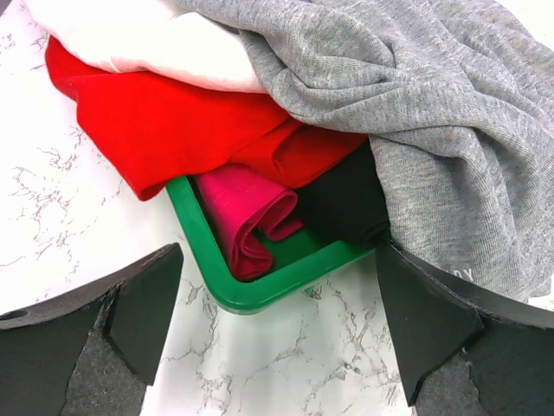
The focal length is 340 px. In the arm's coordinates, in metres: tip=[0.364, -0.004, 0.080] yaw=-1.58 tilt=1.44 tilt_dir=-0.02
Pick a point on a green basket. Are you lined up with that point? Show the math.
Green basket: at (260, 290)
Spot straight below the gripper: (276, 263)
Error right in the image ≈ -0.007 m
Error up in the image ≈ -0.013 m
Image right, in the arm's axes = (cos(yaw), sin(yaw)) = (cos(-1.58), sin(-1.58)) = (-0.009, -1.000)
Image up, in the arm's axes = (-sin(yaw), cos(yaw)) = (1.000, -0.009)
Move = error right · image right + error up · image up = -0.007 · (-0.009, -1.000) + (-0.013) · (1.000, -0.009) = (-0.013, 0.007) m
Target = tip + move = (0.364, -0.004) + (-0.013, 0.007) = (0.351, 0.003) m
Length of the move = √((-0.013)² + 0.007²) = 0.015 m
Lined up (within 0.02 m)? 0.015 < 0.02, so yes
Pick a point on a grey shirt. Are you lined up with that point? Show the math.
Grey shirt: at (433, 96)
Spot straight below the gripper: (276, 263)
Error right in the image ≈ 0.056 m
Error up in the image ≈ 0.039 m
Image right, in the arm's axes = (cos(yaw), sin(yaw)) = (cos(-1.58), sin(-1.58)) = (-0.009, -1.000)
Image up, in the arm's axes = (-sin(yaw), cos(yaw)) = (1.000, -0.009)
Move = error right · image right + error up · image up = 0.056 · (-0.009, -1.000) + 0.039 · (1.000, -0.009) = (0.038, -0.056) m
Target = tip + move = (0.364, -0.004) + (0.038, -0.056) = (0.402, -0.060) m
Length of the move = √(0.038² + (-0.056)²) = 0.068 m
Lined up (within 0.02 m)? 0.068 ≥ 0.02, so no
